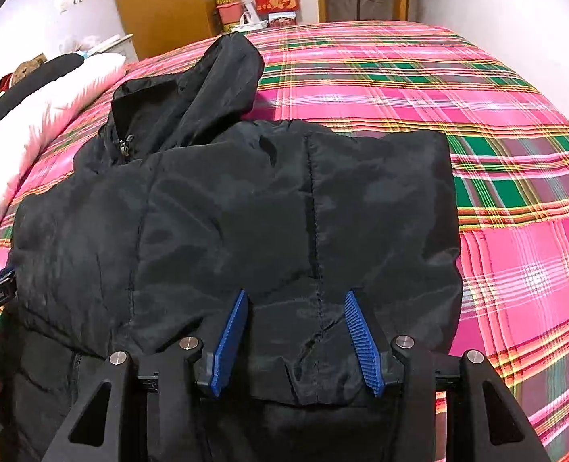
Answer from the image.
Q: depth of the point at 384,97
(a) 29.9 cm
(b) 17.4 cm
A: a
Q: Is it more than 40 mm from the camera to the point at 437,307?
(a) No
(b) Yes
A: b
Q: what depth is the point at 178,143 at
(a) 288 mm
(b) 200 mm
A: b
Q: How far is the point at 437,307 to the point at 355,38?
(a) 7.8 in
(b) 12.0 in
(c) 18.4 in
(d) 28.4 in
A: d
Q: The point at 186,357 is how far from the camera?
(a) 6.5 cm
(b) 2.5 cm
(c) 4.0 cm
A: a
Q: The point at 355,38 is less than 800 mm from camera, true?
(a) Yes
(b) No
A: a
